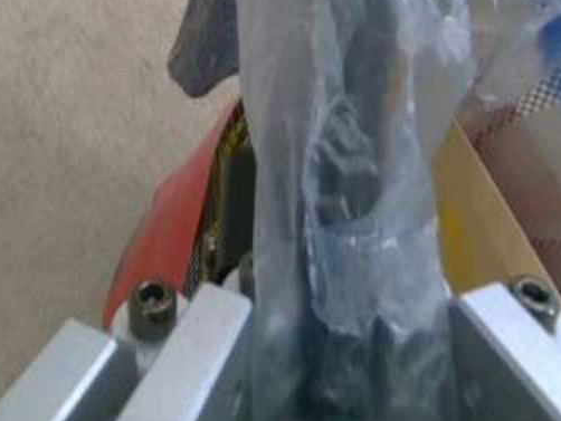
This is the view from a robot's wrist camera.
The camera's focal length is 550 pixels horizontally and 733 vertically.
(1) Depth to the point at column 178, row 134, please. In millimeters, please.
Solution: 462 millimetres
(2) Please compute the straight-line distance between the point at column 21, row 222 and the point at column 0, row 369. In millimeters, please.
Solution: 79 millimetres
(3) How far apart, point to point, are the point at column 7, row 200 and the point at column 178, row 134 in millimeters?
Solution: 139 millimetres
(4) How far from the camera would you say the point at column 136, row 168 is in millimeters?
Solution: 439 millimetres
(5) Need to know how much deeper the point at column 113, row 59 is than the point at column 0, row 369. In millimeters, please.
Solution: 95 millimetres
